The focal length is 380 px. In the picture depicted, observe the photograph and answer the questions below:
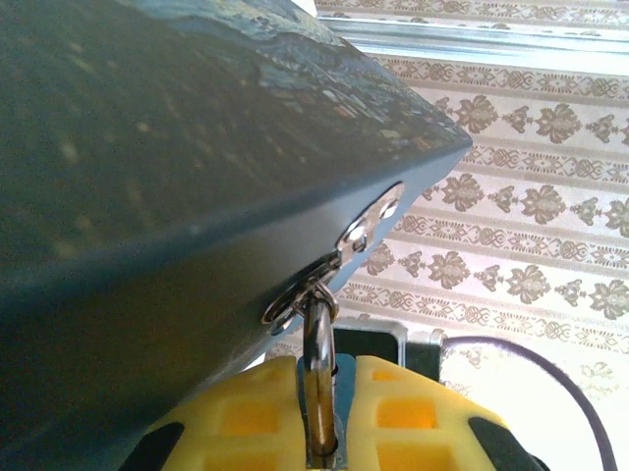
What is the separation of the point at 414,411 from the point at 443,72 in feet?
2.387

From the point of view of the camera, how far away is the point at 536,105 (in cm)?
65.7

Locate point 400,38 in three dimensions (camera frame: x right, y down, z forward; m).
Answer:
(0.147, -0.352, 0.677)

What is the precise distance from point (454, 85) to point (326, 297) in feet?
2.310

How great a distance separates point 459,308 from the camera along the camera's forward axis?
26.66 inches

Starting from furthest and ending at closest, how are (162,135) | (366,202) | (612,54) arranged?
(612,54) → (366,202) → (162,135)

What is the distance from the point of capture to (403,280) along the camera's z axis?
69.3 cm

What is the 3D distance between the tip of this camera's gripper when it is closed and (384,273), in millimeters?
618

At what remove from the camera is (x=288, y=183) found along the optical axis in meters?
0.059

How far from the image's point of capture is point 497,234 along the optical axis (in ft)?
2.186

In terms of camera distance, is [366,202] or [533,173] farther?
[533,173]

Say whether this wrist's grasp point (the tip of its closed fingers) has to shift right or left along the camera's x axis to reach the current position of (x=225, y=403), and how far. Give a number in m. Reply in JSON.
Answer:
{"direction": "left", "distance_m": 0.019}

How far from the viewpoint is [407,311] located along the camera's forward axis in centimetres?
69.2

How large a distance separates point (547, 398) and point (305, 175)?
2.522 feet

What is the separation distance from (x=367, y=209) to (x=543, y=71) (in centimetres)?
74.1

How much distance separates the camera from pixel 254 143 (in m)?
0.061

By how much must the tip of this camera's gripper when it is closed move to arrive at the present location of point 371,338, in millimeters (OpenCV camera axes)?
(25, 16, 94)

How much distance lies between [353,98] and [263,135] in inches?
1.63

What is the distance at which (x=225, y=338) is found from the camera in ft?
0.246

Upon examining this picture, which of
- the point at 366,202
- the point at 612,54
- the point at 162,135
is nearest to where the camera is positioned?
the point at 162,135

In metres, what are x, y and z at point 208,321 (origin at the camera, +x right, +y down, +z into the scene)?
(-0.018, 0.014, 0.063)

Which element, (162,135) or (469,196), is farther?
(469,196)

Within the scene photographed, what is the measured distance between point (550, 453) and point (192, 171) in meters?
0.825

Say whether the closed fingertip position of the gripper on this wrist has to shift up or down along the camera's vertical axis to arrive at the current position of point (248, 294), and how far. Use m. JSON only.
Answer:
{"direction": "up", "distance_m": 0.024}

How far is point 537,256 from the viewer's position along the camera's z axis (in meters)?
0.656

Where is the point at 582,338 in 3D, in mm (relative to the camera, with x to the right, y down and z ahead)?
(449, 173, 642)

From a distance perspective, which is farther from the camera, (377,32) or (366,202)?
(377,32)
